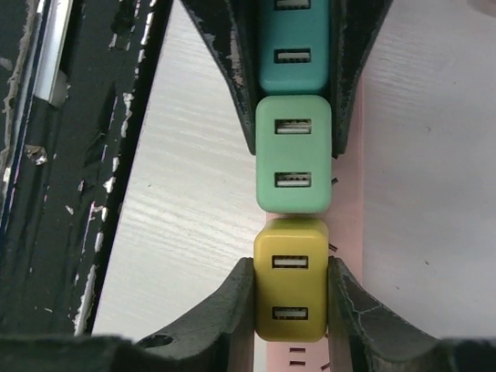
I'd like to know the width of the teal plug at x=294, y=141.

0.025 meters

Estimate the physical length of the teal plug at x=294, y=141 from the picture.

0.039 meters

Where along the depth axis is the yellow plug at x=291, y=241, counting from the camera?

0.134 meters

